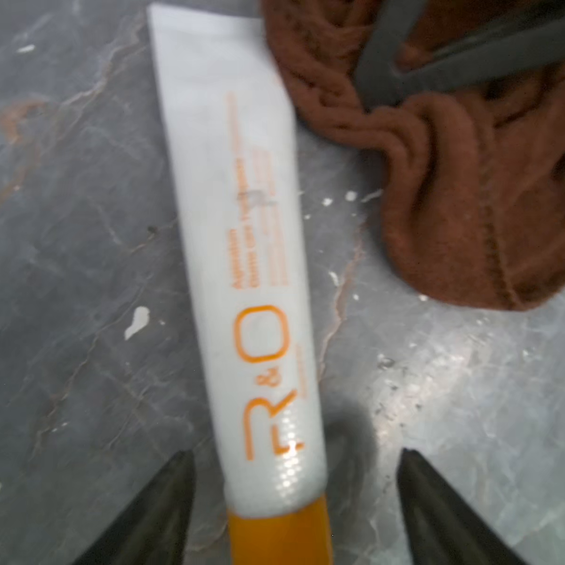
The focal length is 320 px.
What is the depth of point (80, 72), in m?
0.119
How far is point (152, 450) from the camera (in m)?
0.107
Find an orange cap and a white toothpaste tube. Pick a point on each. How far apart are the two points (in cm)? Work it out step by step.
Orange cap: pixel (293, 538), depth ≈ 8.6 cm
White toothpaste tube: pixel (223, 99), depth ≈ 10.3 cm
Gap across the image ≈ 12.3 cm
Depth gap = 10.3 − 8.6 = 1.7 cm
Total distance = √(gap across the image² + depth gap²) = √(12.3² + 1.7²) = 12.4 cm
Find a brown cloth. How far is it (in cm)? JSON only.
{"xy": [537, 163], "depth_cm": 11.3}
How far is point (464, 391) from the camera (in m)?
0.117
